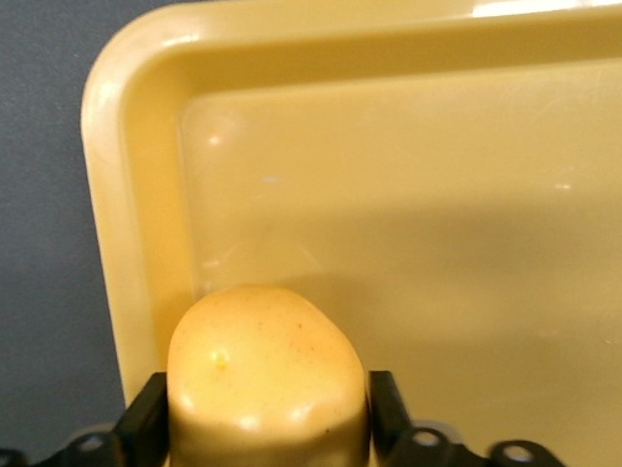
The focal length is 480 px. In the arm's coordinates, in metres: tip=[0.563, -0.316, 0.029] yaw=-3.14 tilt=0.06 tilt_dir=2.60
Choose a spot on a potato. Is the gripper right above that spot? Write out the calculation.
Potato: at (264, 364)
Where the gripper would land: (273, 414)
Offset right in the picture ≈ -0.002 m
Offset up in the picture ≈ 0.028 m
Picture right, in the arm's axes = (cos(yaw), sin(yaw)) = (cos(-3.14), sin(-3.14)) = (-1.000, -0.002)
Picture up, in the arm's axes = (-sin(yaw), cos(yaw)) = (0.002, -1.000)
Move = offset right × picture right + offset up × picture up = -0.002 × (-1.000, -0.002) + 0.028 × (0.002, -1.000) = (0.002, -0.028) m
Target = tip + move = (0.563, -0.316) + (0.002, -0.028) = (0.565, -0.344) m
Length of the move = √(0.002² + (-0.028)²) = 0.028 m
Lined up (within 0.02 m)? 0.028 ≥ 0.02, so no
